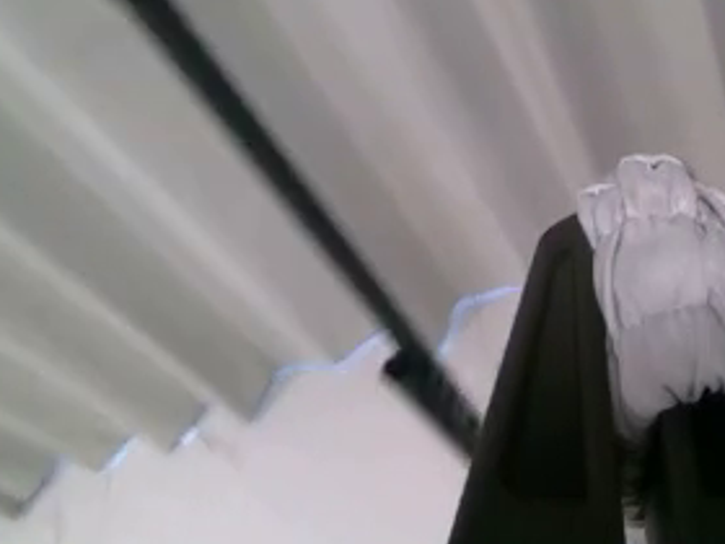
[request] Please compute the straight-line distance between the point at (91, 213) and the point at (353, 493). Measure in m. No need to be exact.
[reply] roughly 0.6 m
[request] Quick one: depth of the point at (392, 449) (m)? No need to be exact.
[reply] roughly 1.5 m
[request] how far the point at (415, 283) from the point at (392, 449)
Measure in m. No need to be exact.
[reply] roughly 0.3 m
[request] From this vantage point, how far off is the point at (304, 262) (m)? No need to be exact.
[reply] roughly 1.5 m
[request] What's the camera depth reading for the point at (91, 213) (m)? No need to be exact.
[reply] roughly 1.4 m
